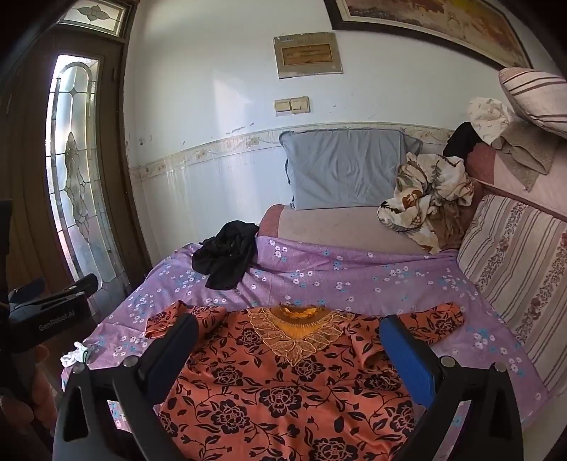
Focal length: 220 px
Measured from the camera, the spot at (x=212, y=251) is 33.6 inches away.
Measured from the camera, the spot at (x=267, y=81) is 33.8 inches away.
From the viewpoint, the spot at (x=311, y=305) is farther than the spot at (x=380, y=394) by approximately 12.8 inches.
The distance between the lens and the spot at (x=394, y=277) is 27.9 inches.
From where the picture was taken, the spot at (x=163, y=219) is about 48.4 inches away.
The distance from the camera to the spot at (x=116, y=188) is 37.7 inches.
